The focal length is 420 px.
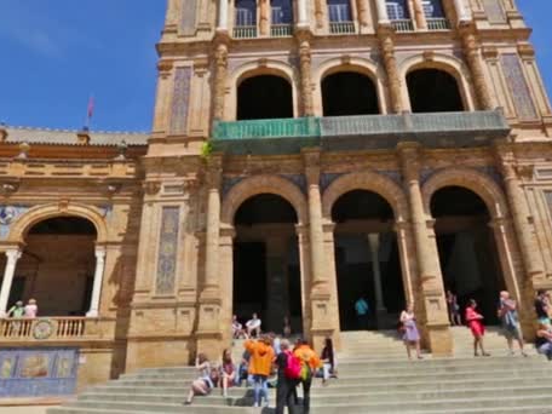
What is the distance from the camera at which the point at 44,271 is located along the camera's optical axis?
62.5ft

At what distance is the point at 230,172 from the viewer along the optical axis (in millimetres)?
15802

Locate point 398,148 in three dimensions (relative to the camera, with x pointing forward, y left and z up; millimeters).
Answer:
(15192, -4435, 2116)

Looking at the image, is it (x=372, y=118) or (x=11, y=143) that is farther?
(x=11, y=143)

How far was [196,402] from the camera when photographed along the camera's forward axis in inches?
372

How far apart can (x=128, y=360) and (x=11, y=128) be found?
2169 cm

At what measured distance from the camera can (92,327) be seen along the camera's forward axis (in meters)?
14.6

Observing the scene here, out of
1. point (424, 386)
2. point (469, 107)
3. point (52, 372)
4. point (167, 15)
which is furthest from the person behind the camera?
point (167, 15)

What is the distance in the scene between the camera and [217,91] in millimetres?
17624

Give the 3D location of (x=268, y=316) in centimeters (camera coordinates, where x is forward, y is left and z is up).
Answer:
(1768, 33, -459)

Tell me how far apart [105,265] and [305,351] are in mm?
10837

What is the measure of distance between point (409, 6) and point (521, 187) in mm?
10647

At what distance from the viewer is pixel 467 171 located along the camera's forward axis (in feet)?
50.3

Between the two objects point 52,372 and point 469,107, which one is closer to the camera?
point 52,372

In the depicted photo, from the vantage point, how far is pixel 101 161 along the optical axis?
1735 cm

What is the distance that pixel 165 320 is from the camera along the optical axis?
1385 centimetres

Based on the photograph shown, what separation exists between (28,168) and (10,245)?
3.16 metres

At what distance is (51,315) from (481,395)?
17073 mm

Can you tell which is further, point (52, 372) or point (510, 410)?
point (52, 372)

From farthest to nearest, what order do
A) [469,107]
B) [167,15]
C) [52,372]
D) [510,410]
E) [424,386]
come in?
1. [167,15]
2. [469,107]
3. [52,372]
4. [424,386]
5. [510,410]

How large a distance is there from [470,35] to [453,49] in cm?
81

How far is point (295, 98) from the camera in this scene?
17617 millimetres

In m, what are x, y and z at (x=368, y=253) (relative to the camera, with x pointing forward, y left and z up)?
(19.73, -4.34, -2.19)
